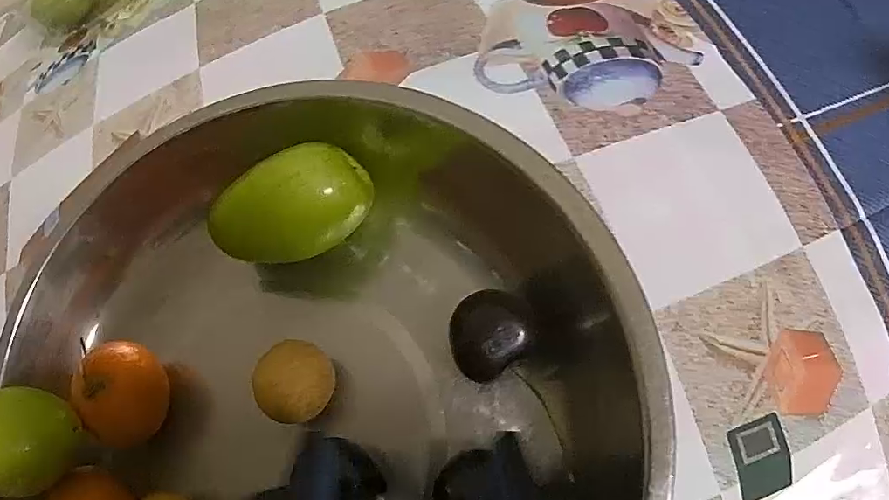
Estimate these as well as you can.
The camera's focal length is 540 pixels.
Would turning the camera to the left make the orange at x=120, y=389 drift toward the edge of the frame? No.
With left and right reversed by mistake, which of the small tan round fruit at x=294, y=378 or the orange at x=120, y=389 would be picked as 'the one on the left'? The small tan round fruit.
